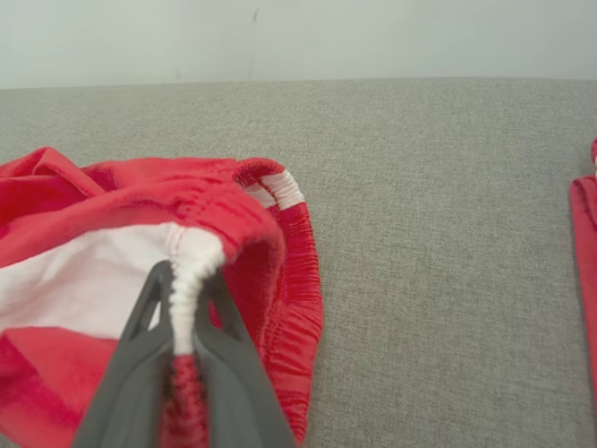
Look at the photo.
Prompt: How far is pixel <81, 176> from me, looking through this camera?
1: 7.7 inches
2: 13.5 inches
Response: 1

Prompt: How far is pixel <85, 244> from me, looking through this camera?
1: 7.8 inches
2: 23.2 inches
3: 13.5 inches
4: 4.6 inches
Response: 4

Prompt: How far is pixel <286, 137> from me, looking through this camera?
1: 5.4 inches
2: 11.2 inches
Response: 2

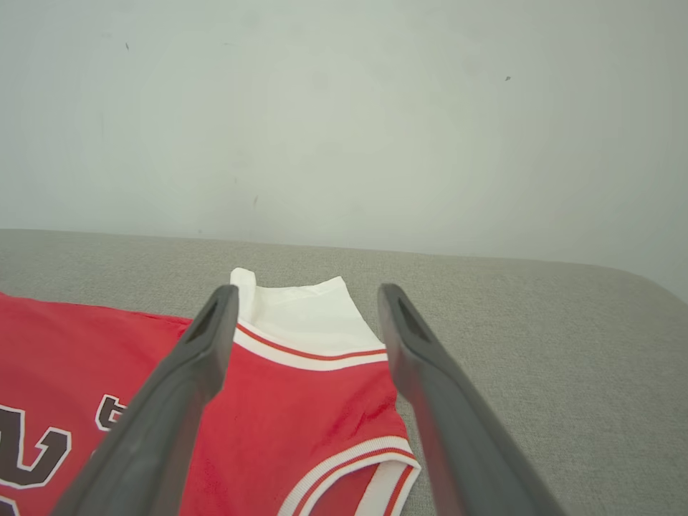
Prompt: How far is pixel <686, 118> from me, looking through this camera?
1: 9.0 inches
2: 2.0 inches
3: 19.2 inches
4: 4.2 inches
Response: 3

Prompt: How far is pixel <151, 61> from me, looking through this camera?
1: 19.8 inches
2: 11.3 inches
Response: 1

Prompt: How far is pixel <470, 126> from me, looking through this camera?
1: 29.8 inches
2: 20.3 inches
3: 13.8 inches
Response: 2

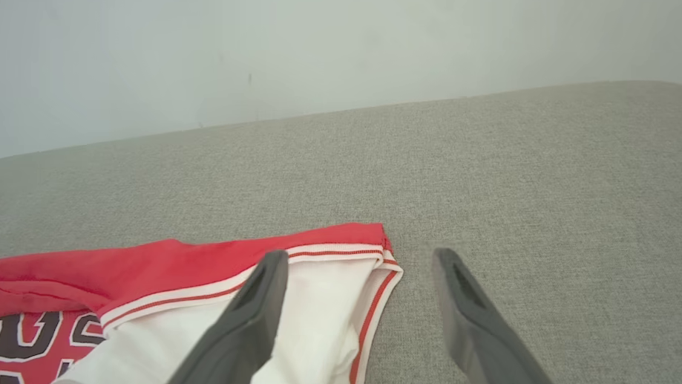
Prompt: How far is pixel <416, 213> from me, looking through this camera?
1: 16.6 inches
2: 9.6 inches
Response: 2

Prompt: How far is pixel <247, 91> from me, looking through this camera?
1: 23.7 inches
2: 49.5 inches
Response: 1

Prompt: How far is pixel <144, 357> from me, looking through this camera?
1: 3.3 inches
2: 1.7 inches
3: 6.3 inches
Response: 3

